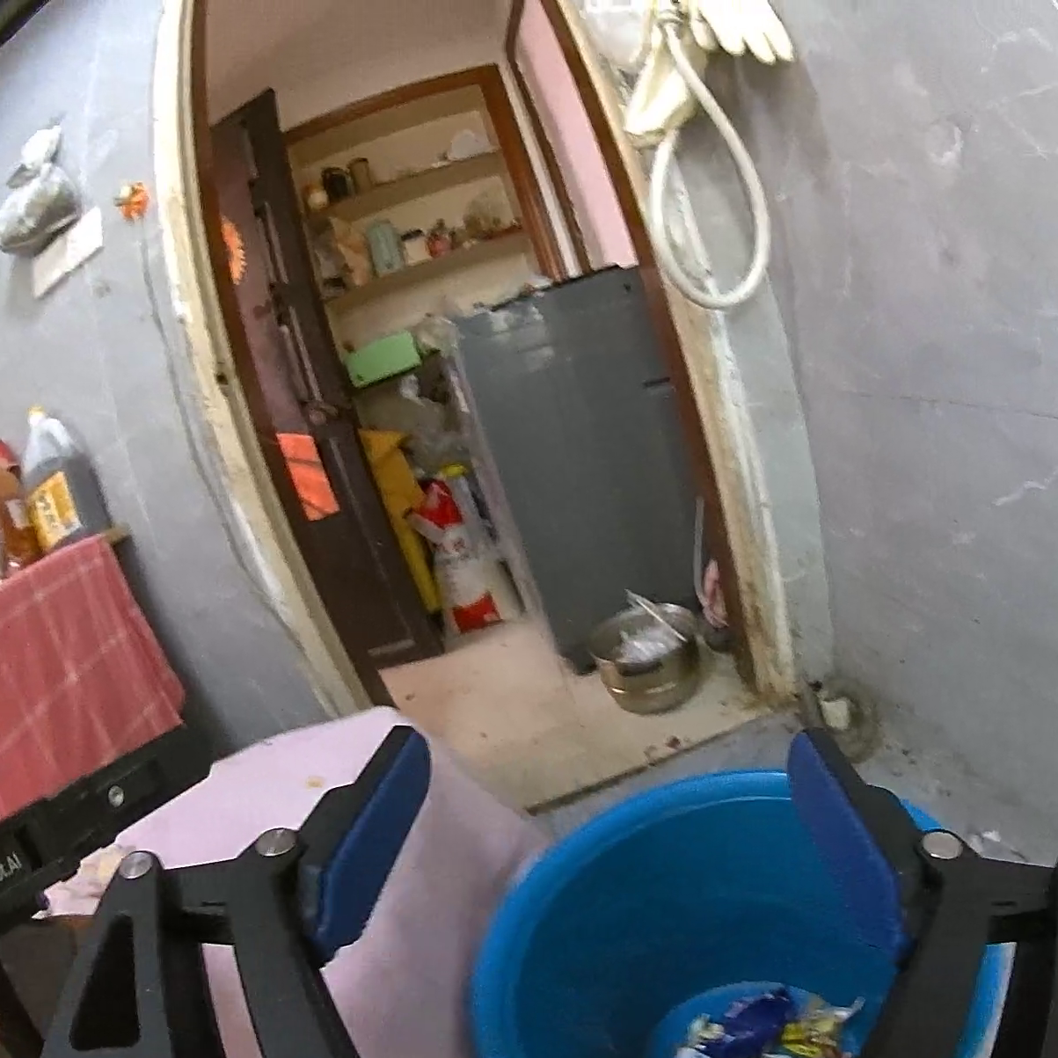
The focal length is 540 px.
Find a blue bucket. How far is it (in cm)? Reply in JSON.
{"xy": [692, 899], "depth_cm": 34.7}
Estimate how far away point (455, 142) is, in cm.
148.2
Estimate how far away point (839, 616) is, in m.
0.889
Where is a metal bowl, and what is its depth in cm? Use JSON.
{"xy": [658, 684], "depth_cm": 105.9}
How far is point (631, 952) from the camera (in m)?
0.331
